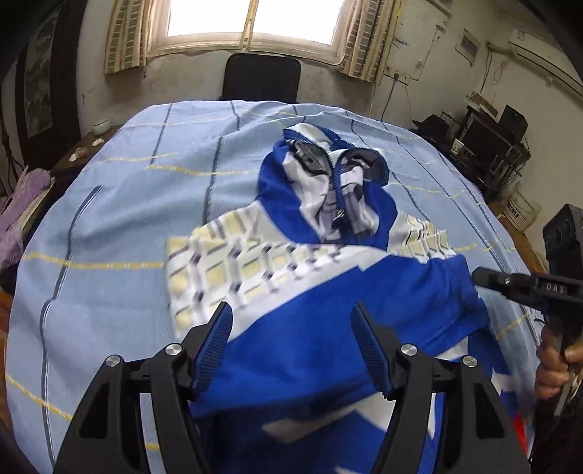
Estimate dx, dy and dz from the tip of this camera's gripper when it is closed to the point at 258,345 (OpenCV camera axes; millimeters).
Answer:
(-22, 30, 8)

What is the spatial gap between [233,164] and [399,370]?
12.30 inches

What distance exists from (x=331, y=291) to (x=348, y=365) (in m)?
0.06

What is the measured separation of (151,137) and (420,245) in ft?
1.58

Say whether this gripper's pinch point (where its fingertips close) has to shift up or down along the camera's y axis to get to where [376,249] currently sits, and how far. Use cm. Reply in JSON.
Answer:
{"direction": "up", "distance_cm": 3.3}

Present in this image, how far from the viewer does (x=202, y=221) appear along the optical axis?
0.22 metres

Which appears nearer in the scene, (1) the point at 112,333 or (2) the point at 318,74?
(1) the point at 112,333

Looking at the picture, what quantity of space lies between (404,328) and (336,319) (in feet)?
0.22

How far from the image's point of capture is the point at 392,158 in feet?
1.50

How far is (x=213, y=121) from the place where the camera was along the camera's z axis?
1.294ft

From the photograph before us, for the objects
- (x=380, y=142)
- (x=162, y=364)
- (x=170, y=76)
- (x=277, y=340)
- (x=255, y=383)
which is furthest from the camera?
(x=170, y=76)

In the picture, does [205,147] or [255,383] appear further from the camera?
[205,147]

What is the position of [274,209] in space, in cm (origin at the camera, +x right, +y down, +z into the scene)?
(-1.8, -3.9, 22.6)

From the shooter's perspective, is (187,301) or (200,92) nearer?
(187,301)

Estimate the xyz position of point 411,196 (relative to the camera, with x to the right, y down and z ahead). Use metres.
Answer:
(0.213, -0.092, 0.355)

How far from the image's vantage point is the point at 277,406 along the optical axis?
11.2cm

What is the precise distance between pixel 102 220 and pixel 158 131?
265mm

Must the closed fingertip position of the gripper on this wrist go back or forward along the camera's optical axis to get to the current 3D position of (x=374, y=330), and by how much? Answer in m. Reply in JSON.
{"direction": "back", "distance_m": 0.040}

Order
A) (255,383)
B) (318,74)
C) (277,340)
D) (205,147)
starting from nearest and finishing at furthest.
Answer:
(255,383)
(277,340)
(205,147)
(318,74)

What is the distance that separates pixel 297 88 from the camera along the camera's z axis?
1.05 m

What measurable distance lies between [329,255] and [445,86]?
1852 mm

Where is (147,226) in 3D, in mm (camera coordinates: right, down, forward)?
(-152, -22, 199)

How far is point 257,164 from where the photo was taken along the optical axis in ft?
1.03

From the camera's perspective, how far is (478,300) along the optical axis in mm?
195

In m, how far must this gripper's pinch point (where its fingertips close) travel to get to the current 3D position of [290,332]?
0.03

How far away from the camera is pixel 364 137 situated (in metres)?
0.51

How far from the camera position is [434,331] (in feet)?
0.57
